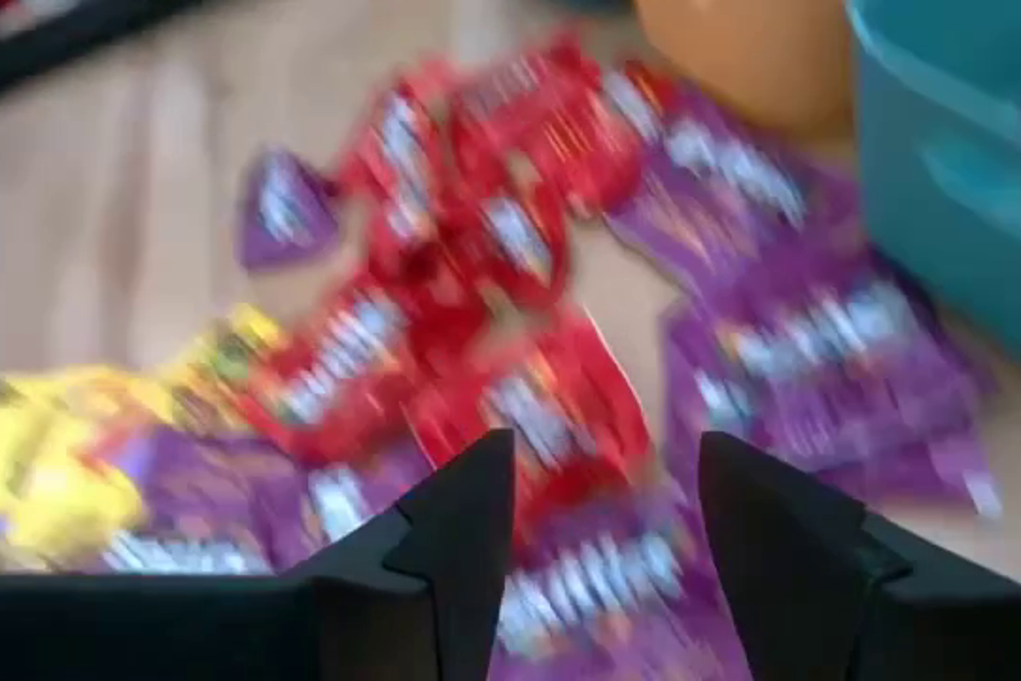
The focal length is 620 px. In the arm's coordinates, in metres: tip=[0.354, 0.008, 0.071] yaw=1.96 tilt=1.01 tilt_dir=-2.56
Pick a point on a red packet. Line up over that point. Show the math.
Red packet: at (547, 390)
Where the gripper would land: (663, 542)
Offset right in the picture ≈ -0.031 m
Offset up in the picture ≈ 0.051 m
Picture right, in the arm's axes = (cos(yaw), sin(yaw)) = (cos(1.96), sin(1.96)) = (-0.379, 0.925)
Picture up, in the arm's axes = (-sin(yaw), cos(yaw)) = (-0.925, -0.379)
Move = offset right × picture right + offset up × picture up = -0.031 × (-0.379, 0.925) + 0.051 × (-0.925, -0.379) = (-0.035, -0.048) m
Goal = tip + move = (0.354, 0.008) + (-0.035, -0.048) = (0.319, -0.040) m
Distance to move = √((-0.035)² + (-0.048)²) = 0.059 m
Lined up to begin with (within 0.02 m)? 0.059 ≥ 0.02, so no
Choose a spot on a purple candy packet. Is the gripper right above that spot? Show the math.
Purple candy packet: at (288, 216)
Where the gripper would land: (663, 542)
Offset right in the picture ≈ -0.159 m
Offset up in the picture ≈ 0.167 m
Picture right, in the arm's axes = (cos(yaw), sin(yaw)) = (cos(1.96), sin(1.96)) = (-0.379, 0.925)
Picture up, in the arm's axes = (-sin(yaw), cos(yaw)) = (-0.925, -0.379)
Move = offset right × picture right + offset up × picture up = -0.159 × (-0.379, 0.925) + 0.167 × (-0.925, -0.379) = (-0.094, -0.210) m
Goal = tip + move = (0.354, 0.008) + (-0.094, -0.210) = (0.260, -0.202) m
Distance to move = √((-0.094)² + (-0.210)²) = 0.230 m
Lined up (within 0.02 m)? 0.230 ≥ 0.02, so no
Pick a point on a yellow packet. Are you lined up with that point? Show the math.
Yellow packet: at (203, 377)
Where the gripper would land: (663, 542)
Offset right in the picture ≈ -0.169 m
Offset up in the picture ≈ 0.078 m
Picture right, in the arm's axes = (cos(yaw), sin(yaw)) = (cos(1.96), sin(1.96)) = (-0.379, 0.925)
Picture up, in the arm's axes = (-sin(yaw), cos(yaw)) = (-0.925, -0.379)
Move = offset right × picture right + offset up × picture up = -0.169 × (-0.379, 0.925) + 0.078 × (-0.925, -0.379) = (-0.008, -0.186) m
Goal = tip + move = (0.354, 0.008) + (-0.008, -0.186) = (0.346, -0.178) m
Distance to move = √((-0.008)² + (-0.186)²) = 0.186 m
Lined up (within 0.02 m)? 0.186 ≥ 0.02, so no
